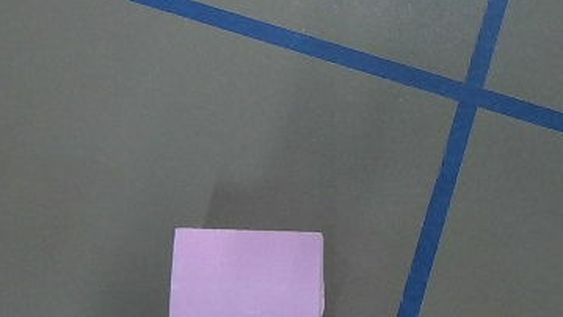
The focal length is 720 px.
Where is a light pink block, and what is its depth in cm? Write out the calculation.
Position in the image: (245, 287)
Edges: (170, 309), (322, 313)
Apparent size = √((322 - 170)² + (313 - 309)²) = 152 px
Physical size ≈ 6.1 cm
Distance from the camera = focal length · physical size / apparent size = 720 · 6.1 / 152 = 28.9 cm
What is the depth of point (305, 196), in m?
0.363
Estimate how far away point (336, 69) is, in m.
0.377
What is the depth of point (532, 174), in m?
0.370
